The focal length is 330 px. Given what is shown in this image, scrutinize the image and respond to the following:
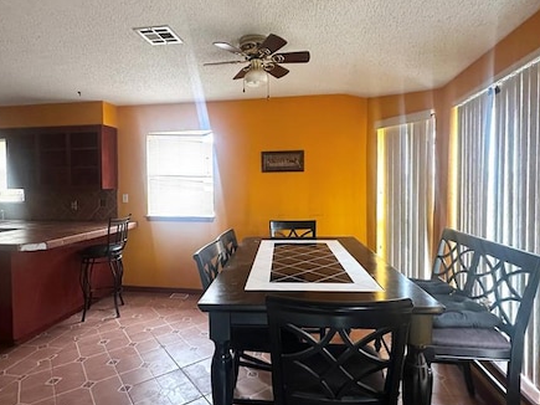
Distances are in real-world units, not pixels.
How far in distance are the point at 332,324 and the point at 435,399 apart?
5.22ft

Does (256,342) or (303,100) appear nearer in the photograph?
(256,342)

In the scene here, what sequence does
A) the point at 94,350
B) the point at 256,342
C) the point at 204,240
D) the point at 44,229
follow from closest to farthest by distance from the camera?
the point at 256,342 → the point at 94,350 → the point at 44,229 → the point at 204,240

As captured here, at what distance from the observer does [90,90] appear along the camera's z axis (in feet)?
11.1

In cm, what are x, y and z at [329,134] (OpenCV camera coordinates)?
(69, -80, 388)

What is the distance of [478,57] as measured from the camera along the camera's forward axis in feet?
8.32

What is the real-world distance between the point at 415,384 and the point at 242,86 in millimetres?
2930

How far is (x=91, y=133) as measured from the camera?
12.7ft

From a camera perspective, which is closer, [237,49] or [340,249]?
[237,49]

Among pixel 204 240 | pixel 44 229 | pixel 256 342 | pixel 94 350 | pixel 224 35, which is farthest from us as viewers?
pixel 204 240

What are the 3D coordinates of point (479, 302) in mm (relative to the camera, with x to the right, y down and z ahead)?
(1439, 683, 2346)

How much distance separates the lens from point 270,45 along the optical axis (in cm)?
196

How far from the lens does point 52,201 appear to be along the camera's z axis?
415cm

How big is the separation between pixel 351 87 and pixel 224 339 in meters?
2.95

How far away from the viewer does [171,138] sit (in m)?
4.16

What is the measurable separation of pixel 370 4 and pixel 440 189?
6.66 feet

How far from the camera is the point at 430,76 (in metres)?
3.02

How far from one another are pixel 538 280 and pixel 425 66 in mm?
1861

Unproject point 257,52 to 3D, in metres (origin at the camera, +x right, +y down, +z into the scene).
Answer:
(-0.08, -0.98, 2.12)

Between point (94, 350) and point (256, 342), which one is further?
point (94, 350)

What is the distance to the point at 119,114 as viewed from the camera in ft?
13.6

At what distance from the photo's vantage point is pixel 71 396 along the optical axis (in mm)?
2134

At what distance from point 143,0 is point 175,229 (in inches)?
112
